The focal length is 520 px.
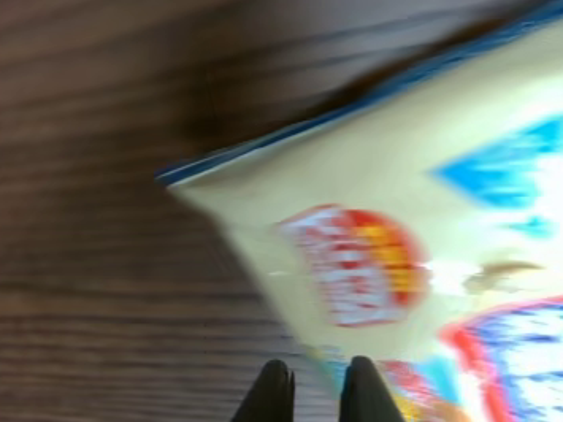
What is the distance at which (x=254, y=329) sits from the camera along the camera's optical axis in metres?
0.174

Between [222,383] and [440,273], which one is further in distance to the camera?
[222,383]

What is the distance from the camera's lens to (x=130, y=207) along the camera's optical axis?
16.2 cm

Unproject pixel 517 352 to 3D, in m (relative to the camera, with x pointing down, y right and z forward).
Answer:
(0.036, 0.060, 0.128)

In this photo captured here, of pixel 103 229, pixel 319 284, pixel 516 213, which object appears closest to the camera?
pixel 516 213

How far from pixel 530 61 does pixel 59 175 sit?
0.438 feet

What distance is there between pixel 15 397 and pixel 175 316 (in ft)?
0.215

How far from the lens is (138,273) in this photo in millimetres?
169

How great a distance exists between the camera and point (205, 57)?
14.9 centimetres

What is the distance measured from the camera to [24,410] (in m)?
0.185

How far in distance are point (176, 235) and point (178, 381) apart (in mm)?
53

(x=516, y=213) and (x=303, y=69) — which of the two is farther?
(x=303, y=69)

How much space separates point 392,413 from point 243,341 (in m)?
0.108

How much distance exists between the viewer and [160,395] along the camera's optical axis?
0.597 feet

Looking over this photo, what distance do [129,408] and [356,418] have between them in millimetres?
136

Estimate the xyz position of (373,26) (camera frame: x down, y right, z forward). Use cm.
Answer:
(-5.3, 2.6, 14.5)

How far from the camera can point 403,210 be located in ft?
0.384

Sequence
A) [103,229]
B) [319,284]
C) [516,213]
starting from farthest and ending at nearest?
[103,229] → [319,284] → [516,213]

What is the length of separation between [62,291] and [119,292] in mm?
19

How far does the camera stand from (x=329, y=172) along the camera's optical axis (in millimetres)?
120

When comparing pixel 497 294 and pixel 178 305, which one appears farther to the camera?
pixel 178 305

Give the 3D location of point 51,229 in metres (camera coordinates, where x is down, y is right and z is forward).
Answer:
(0.006, -0.072, 0.165)

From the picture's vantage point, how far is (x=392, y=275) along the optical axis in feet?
0.416
